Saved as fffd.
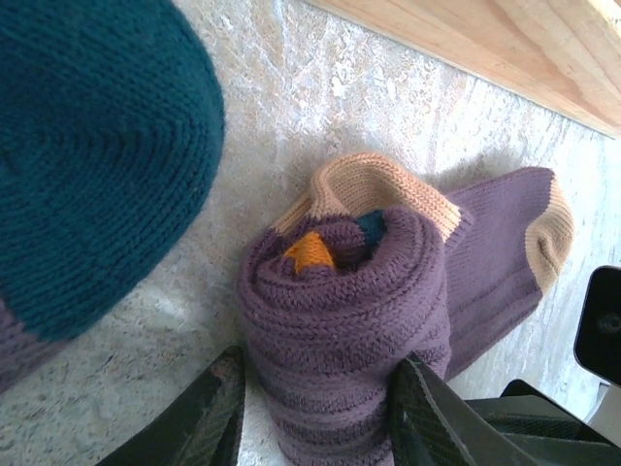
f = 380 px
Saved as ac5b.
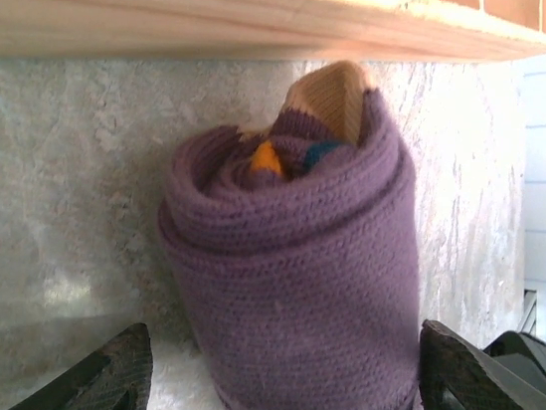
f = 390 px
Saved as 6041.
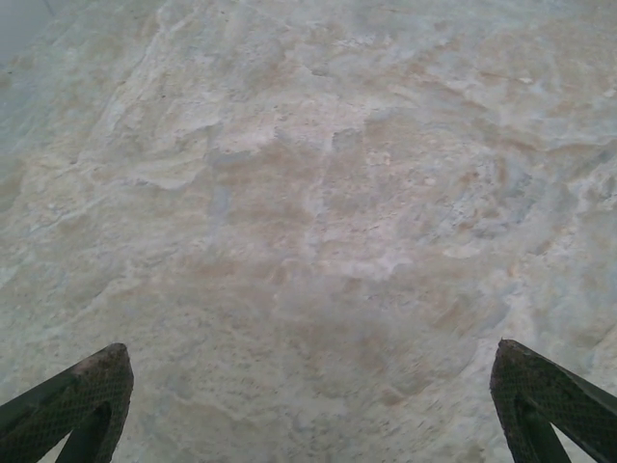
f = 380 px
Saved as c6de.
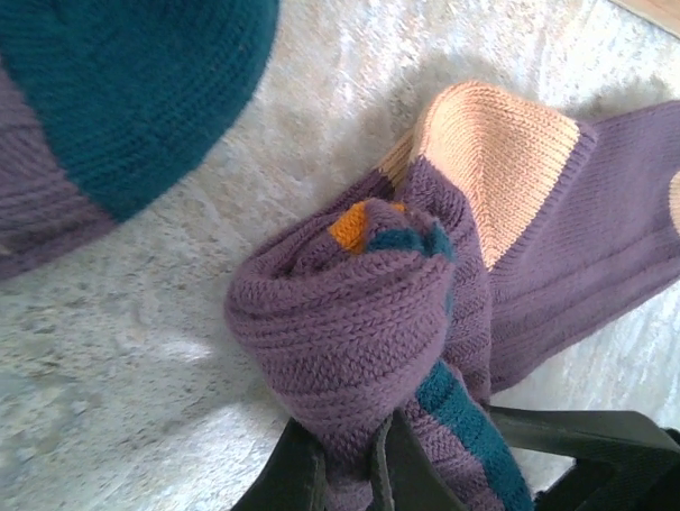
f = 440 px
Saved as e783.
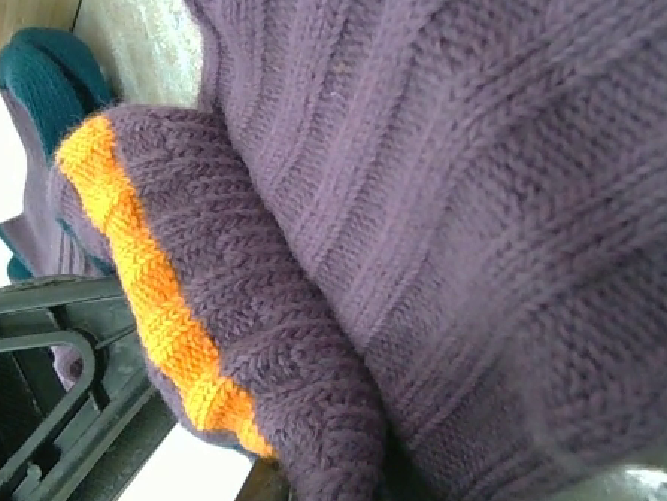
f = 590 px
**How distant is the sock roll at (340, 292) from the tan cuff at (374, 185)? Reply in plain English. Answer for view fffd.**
Taking depth into account, the tan cuff at (374, 185) and the sock roll at (340, 292) are 36 mm apart.

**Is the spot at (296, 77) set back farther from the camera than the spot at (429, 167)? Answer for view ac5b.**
No.

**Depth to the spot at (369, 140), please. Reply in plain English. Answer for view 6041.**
The range from the camera to the spot at (369, 140) is 222 mm.

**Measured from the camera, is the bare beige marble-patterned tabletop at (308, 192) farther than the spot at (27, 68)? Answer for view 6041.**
No.

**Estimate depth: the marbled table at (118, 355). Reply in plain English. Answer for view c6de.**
The camera's distance to the marbled table at (118, 355) comes out to 85 mm.

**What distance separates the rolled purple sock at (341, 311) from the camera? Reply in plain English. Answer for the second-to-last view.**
The distance between the lens and the rolled purple sock at (341, 311) is 74 mm.

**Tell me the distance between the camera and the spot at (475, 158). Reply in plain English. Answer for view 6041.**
The distance between the lens and the spot at (475, 158) is 216 mm.

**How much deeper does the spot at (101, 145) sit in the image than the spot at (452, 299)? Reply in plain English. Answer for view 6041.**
Behind the spot at (452, 299), at a greater camera distance, sits the spot at (101, 145), by 49 mm.

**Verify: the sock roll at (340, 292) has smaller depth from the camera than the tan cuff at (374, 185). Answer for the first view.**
Yes.

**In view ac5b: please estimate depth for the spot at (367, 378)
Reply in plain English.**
The spot at (367, 378) lies at roughly 83 mm from the camera.

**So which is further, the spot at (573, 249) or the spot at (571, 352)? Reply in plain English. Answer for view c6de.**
When the spot at (573, 249) and the spot at (571, 352) are compared by camera distance, the farther is the spot at (571, 352).

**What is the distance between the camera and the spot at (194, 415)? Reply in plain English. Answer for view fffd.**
The spot at (194, 415) appears at a camera distance of 62 mm.

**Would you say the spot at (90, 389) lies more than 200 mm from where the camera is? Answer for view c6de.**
No.

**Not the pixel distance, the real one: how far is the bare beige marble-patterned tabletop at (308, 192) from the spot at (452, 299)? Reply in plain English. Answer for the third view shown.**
The Euclidean distance from the bare beige marble-patterned tabletop at (308, 192) to the spot at (452, 299) measures 88 mm.

